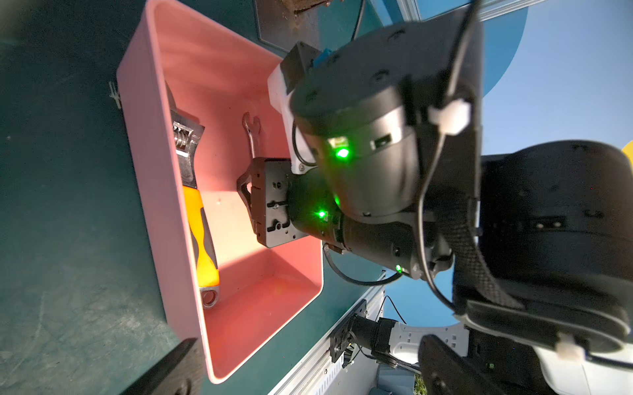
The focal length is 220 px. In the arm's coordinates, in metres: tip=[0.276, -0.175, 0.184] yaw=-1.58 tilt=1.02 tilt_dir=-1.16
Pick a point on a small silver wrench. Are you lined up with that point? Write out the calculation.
Small silver wrench: pixel (251, 133)
Going straight down, the gripper lands at: (184, 271)
Gap right in the picture ≈ 0.110 m
Gap up in the picture ≈ 0.110 m
Picture right, in the arm's axes = (cos(yaw), sin(yaw)) = (cos(-1.58), sin(-1.58)) = (-0.009, -1.000)
Picture up, in the arm's axes = (-sin(yaw), cos(yaw)) = (1.000, -0.009)
Move = gap right · picture right + gap up · picture up = 0.110 · (-0.009, -1.000) + 0.110 · (1.000, -0.009) = (0.109, -0.111) m
New position = tip + move = (0.276, -0.175) + (0.109, -0.111) = (0.385, -0.286) m
Length of the move = √(0.109² + (-0.111)²) = 0.156 m
Lined up (within 0.02 m)? 0.156 ≥ 0.02, so no
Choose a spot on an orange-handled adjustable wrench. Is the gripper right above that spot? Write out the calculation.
Orange-handled adjustable wrench: pixel (198, 211)
Going straight down, the gripper lands at: (184, 271)
Gap right in the picture ≈ 0.036 m
Gap up in the picture ≈ 0.031 m
Picture right, in the arm's axes = (cos(yaw), sin(yaw)) = (cos(-1.58), sin(-1.58)) = (-0.009, -1.000)
Picture up, in the arm's axes = (-sin(yaw), cos(yaw)) = (1.000, -0.009)
Move = gap right · picture right + gap up · picture up = 0.036 · (-0.009, -1.000) + 0.031 · (1.000, -0.009) = (0.031, -0.036) m
New position = tip + move = (0.276, -0.175) + (0.031, -0.036) = (0.307, -0.211) m
Length of the move = √(0.031² + (-0.036)²) = 0.048 m
Lined up (within 0.02 m)? 0.048 ≥ 0.02, so no
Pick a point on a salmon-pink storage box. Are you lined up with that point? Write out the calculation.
Salmon-pink storage box: pixel (137, 143)
Going straight down, the gripper lands at: (184, 271)
Gap right in the picture ≈ -0.009 m
Gap up in the picture ≈ 0.084 m
Picture right, in the arm's axes = (cos(yaw), sin(yaw)) = (cos(-1.58), sin(-1.58)) = (-0.009, -1.000)
Picture up, in the arm's axes = (-sin(yaw), cos(yaw)) = (1.000, -0.009)
Move = gap right · picture right + gap up · picture up = -0.009 · (-0.009, -1.000) + 0.084 · (1.000, -0.009) = (0.084, 0.008) m
New position = tip + move = (0.276, -0.175) + (0.084, 0.008) = (0.360, -0.167) m
Length of the move = √(0.084² + 0.008²) = 0.084 m
Lined up (within 0.02 m)? 0.084 ≥ 0.02, so no
